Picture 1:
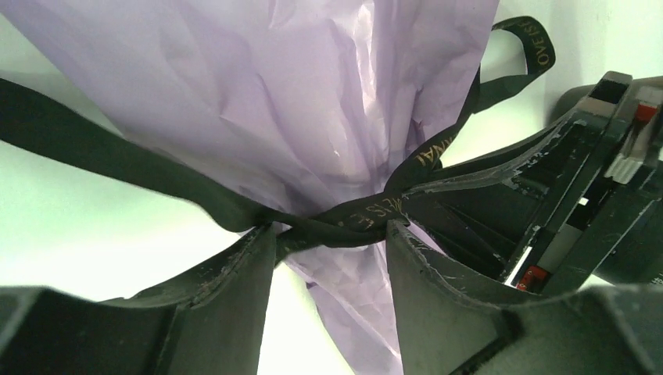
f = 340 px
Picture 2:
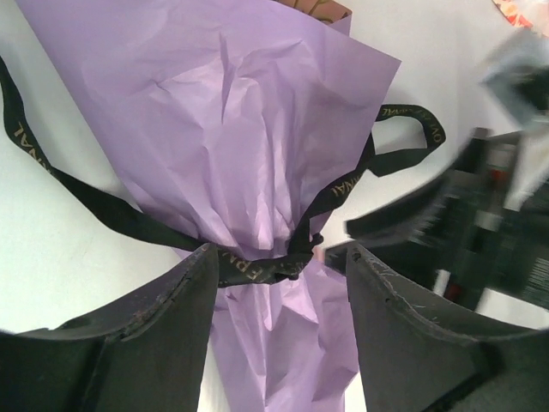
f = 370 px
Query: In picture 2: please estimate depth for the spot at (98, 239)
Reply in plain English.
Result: The estimated depth of the spot at (98, 239) from the camera is 26.3 centimeters.
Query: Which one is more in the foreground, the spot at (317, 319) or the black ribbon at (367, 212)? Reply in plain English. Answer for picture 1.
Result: Of the spot at (317, 319) and the black ribbon at (367, 212), nearest the camera position is the black ribbon at (367, 212).
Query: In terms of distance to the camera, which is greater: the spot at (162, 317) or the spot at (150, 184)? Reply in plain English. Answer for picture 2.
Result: Between the spot at (162, 317) and the spot at (150, 184), the greater distance from the camera belongs to the spot at (150, 184).
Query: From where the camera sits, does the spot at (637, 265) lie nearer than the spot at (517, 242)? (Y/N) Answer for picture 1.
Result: Y
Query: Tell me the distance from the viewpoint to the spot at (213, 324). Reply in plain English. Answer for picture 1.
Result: The distance between the lens and the spot at (213, 324) is 7.2 centimeters.
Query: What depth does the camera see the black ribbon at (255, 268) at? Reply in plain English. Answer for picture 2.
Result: In camera coordinates, the black ribbon at (255, 268) has a depth of 23.3 centimeters.
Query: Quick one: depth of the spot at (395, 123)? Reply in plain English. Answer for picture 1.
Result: In camera coordinates, the spot at (395, 123) has a depth of 23.0 centimeters.
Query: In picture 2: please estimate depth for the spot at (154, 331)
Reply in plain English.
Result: The spot at (154, 331) appears at a camera distance of 7.7 centimeters.
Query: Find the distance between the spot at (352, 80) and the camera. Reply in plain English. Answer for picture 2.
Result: The range from the camera to the spot at (352, 80) is 27.3 centimeters.
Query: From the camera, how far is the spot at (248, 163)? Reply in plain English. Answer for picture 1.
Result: From where the picture was taken, the spot at (248, 163) is about 18.9 centimeters away.
